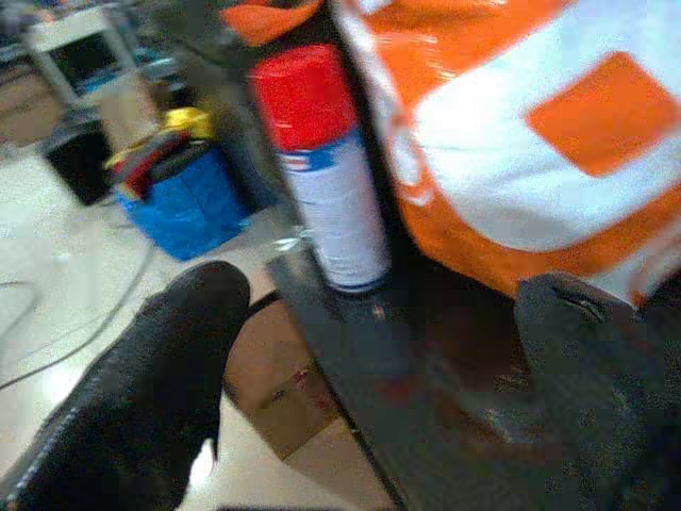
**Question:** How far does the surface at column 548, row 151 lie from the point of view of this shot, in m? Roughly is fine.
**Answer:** 0.22 metres, roughly.

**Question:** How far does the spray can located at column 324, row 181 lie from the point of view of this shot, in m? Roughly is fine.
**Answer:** 0.32 metres, roughly.

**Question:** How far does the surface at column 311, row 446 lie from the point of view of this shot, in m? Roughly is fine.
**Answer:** 0.80 metres, roughly.

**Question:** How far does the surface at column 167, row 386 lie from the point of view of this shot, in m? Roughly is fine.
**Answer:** 0.06 metres, roughly.

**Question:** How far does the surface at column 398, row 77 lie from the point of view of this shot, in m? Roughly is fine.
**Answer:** 0.25 metres, roughly.

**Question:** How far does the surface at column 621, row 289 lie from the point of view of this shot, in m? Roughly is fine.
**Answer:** 0.27 metres, roughly.

